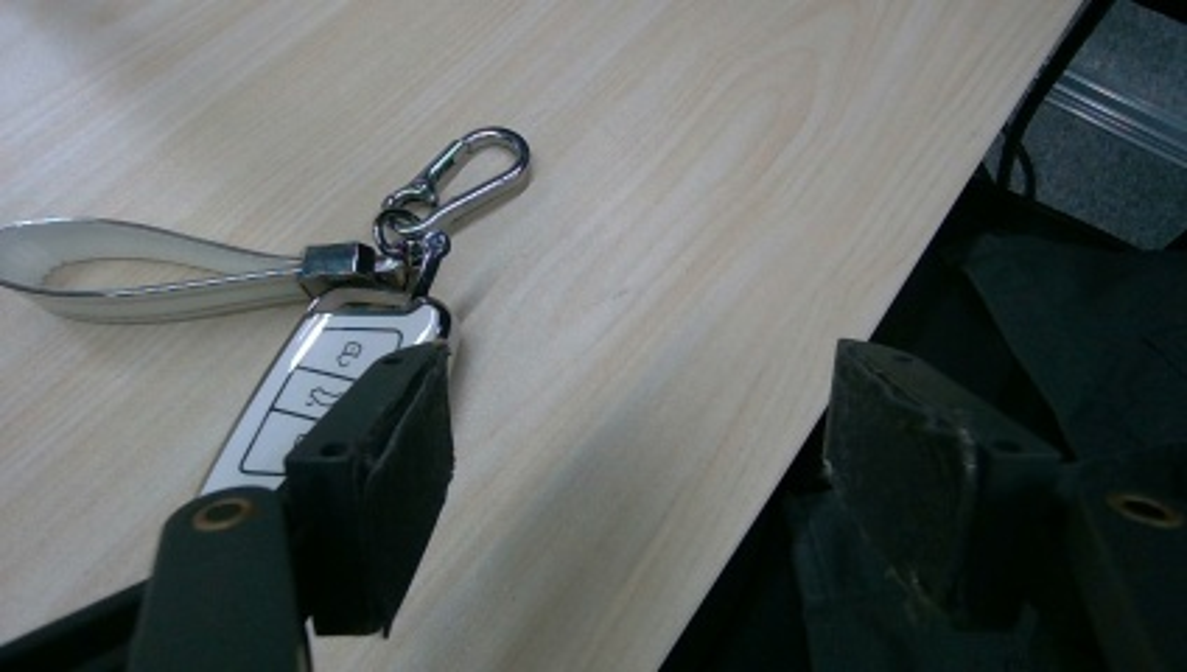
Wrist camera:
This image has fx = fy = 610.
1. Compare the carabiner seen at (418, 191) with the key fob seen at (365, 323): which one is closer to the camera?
the key fob
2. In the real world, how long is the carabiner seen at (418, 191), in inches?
approx. 1.9 inches
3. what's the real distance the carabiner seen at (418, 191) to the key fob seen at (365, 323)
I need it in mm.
approx. 45 millimeters
